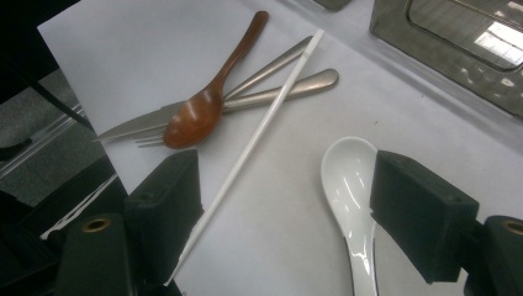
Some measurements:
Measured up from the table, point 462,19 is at 5.3 centimetres.
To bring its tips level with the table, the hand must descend 9.5 centimetres.
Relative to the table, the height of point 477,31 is 4.9 centimetres.
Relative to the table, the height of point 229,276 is 0.0 centimetres.
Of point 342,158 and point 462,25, point 342,158 is lower.
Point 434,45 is 2.4 centimetres above the table.
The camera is 20.0 centimetres above the table.
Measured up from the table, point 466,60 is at 2.7 centimetres.
